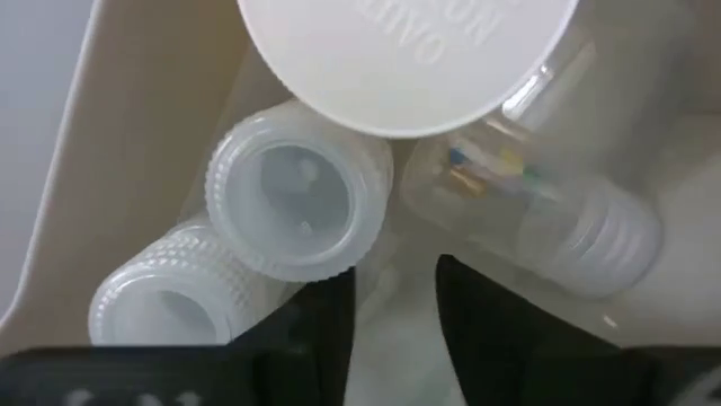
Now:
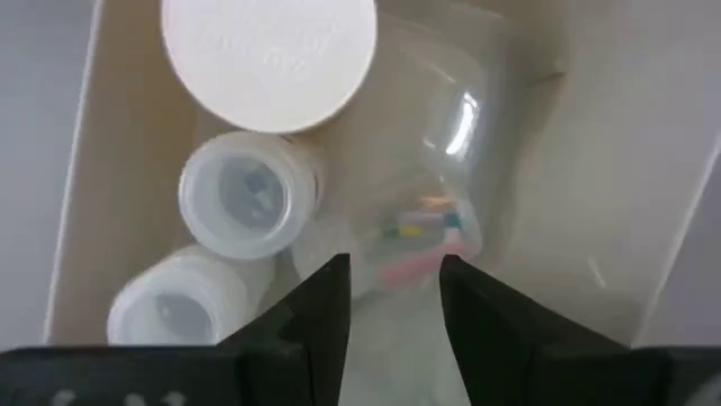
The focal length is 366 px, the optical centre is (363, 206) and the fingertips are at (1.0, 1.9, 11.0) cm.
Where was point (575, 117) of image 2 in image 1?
out of view
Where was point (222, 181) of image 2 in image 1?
[268, 169]
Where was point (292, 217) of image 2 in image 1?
[359, 234]
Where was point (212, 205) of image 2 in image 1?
[246, 201]
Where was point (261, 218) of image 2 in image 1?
[309, 228]
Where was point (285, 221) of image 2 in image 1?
[350, 236]
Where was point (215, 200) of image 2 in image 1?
[252, 195]
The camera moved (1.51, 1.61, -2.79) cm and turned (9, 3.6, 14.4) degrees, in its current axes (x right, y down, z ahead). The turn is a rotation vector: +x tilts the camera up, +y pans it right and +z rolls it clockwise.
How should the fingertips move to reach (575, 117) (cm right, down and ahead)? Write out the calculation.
Match in image 1: out of view, so can't triangulate
Depth by eye ≈ 15.5 cm
Right of the camera = (x − centre x) × depth / focal length = (575 − 363) × 15.5 / 366 = 9.0 cm
Down from the camera = (y − centre y) × depth / focal length = (117 − 206) × 15.5 / 366 = -3.8 cm
Offset = (right, down, depth) − fingertips = (9.0, -3.8, 15.5) − (1.0, 1.9, 11.0) = (8.0, -5.7, 4.5) cm
If I closed now, would that point be between the fingertips? no
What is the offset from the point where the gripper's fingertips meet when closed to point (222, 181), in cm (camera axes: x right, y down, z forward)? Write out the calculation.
Match in image 1: (268, 169)
Lens distortion: small
Corrected for the turn = (268, 169) rotated by (-9, -3.6, -14.4) degrees = (244, 254)
Disparity in y = 254 − 181 = 73 px
Pixels from centre = 254 − 206 = 48 px
Depth = (focal length × move down − pixels from centre × move ahead) / disparity = (366 × 1.61 − 48 × (-2.79)) / 73 = (589.26 − (-133.92)) / 73 = 723.18 / 73 = 9.9 cm
Right of the camera = (x − centre x) × depth / focal length = (222 − 363) × 9.9 / 366 = -3.8 cm
Down from the camera = (y − centre y) × depth / focal length = (181 − 206) × 9.9 / 366 = -0.7 cm
Offset = (right, down, depth) − fingertips = (-3.8, -0.7, 9.9) − (1.0, 1.9, 11.0) = (-4.8, -2.6, -1.1) cm
If I closed now, would that point be between the fingertips? no
